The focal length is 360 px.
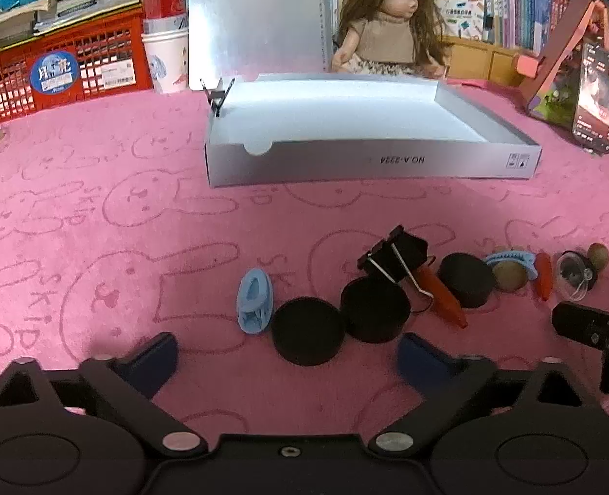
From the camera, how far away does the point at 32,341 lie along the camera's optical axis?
0.148 m

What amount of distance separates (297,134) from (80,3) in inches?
17.84

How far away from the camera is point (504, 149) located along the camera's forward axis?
0.276 m

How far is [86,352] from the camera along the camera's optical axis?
14.9cm

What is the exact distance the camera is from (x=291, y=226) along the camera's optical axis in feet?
0.755

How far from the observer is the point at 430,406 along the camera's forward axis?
71 mm

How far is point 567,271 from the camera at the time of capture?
197mm

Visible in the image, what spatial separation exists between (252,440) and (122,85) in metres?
0.624

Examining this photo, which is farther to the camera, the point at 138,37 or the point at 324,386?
the point at 138,37

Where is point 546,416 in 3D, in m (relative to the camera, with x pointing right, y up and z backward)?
(0.051, -0.035, -0.058)

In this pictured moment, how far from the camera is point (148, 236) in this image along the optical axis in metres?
0.218

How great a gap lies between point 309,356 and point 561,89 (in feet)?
1.934

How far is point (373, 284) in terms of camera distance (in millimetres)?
178

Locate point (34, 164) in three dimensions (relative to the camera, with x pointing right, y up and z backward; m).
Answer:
(-0.298, 0.093, -0.313)

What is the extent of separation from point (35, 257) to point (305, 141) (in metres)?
0.207

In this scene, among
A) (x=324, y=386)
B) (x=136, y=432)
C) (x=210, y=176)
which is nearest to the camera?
(x=136, y=432)

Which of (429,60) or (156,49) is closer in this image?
(156,49)

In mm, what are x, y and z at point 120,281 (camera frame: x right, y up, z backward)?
(-104, -19, -187)

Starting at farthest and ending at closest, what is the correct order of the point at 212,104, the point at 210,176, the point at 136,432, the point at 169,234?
the point at 212,104 > the point at 210,176 > the point at 169,234 > the point at 136,432

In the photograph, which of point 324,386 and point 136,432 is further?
point 324,386

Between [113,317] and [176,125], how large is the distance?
269mm

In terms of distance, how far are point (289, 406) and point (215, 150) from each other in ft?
0.582

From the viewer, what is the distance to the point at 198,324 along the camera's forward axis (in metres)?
0.168
